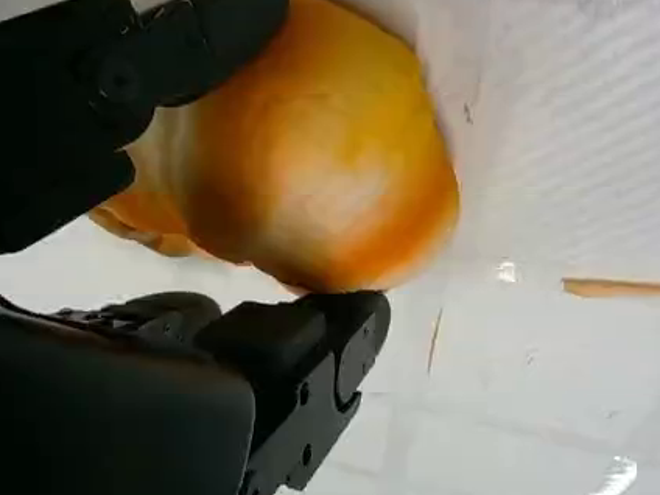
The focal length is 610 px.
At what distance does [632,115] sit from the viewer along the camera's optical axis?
0.143m

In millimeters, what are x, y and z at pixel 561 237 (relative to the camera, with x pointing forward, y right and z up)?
(174, 63, 3)

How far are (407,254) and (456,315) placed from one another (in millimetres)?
69

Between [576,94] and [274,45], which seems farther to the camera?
[576,94]

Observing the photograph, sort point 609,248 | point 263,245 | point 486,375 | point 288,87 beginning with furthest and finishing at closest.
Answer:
point 486,375 → point 609,248 → point 263,245 → point 288,87

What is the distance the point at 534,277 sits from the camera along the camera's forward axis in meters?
0.188

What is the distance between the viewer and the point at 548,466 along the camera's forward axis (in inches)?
10.55

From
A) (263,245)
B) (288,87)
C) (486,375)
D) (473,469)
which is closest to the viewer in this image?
(288,87)

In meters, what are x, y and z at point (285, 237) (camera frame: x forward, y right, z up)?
(0.138, -0.010, 0.002)

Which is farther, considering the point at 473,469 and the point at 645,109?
the point at 473,469

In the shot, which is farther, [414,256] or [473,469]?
[473,469]

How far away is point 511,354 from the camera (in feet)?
0.716

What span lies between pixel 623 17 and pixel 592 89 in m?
0.017

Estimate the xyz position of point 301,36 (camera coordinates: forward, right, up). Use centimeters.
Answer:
(11.9, -0.6, 4.1)

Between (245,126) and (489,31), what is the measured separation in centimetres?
5.9

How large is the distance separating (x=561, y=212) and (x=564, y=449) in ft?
0.426

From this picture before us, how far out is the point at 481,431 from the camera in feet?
0.856

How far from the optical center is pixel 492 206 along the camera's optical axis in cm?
17.2

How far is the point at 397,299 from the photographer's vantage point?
0.697 ft

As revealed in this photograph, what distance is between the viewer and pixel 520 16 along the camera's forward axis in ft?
0.435

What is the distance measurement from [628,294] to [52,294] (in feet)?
0.733

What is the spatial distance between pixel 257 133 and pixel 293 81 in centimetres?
1.2

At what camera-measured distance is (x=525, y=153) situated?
157mm
